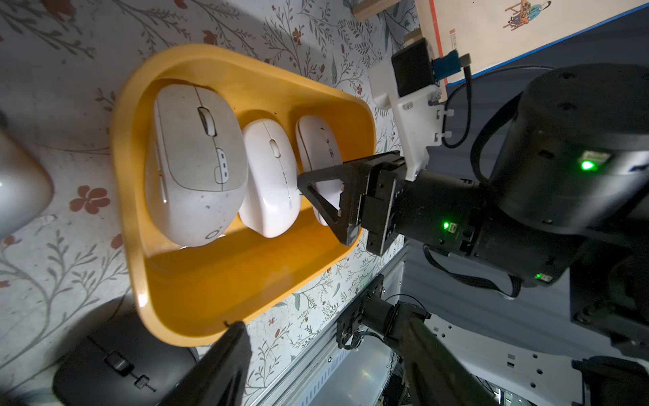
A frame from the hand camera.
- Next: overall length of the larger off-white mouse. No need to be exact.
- Approx. 100mm
